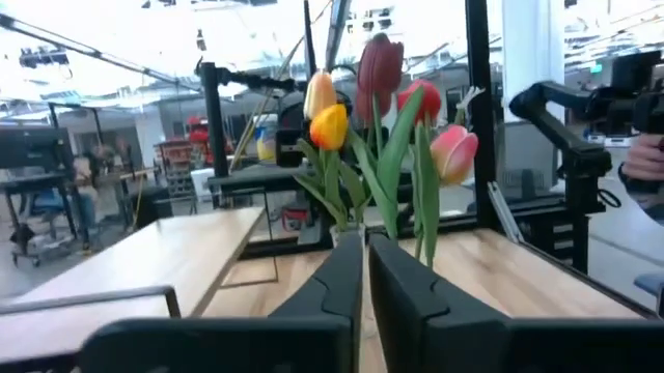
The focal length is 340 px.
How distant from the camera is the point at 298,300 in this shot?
0.210ft

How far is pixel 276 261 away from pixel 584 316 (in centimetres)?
53.3

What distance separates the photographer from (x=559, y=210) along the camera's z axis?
772 millimetres

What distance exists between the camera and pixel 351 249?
0.301 feet

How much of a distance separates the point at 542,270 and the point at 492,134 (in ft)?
1.048

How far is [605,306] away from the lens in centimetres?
44.3

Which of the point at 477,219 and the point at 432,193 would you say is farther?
the point at 477,219

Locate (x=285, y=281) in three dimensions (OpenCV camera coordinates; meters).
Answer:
(-0.091, 0.171, 0.624)

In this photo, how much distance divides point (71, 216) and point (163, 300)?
410.2 cm

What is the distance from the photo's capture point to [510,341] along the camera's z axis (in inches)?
1.38

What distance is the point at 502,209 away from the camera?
0.722 meters

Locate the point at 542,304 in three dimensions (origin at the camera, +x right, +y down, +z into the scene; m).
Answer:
(0.289, 0.160, 0.464)

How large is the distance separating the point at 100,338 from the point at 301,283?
0.601 metres

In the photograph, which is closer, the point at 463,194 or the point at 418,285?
the point at 418,285

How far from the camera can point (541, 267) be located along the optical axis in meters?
0.566

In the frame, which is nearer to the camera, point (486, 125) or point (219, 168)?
point (486, 125)

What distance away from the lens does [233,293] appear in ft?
1.979

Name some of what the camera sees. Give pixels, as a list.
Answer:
- flowers (379, 114)
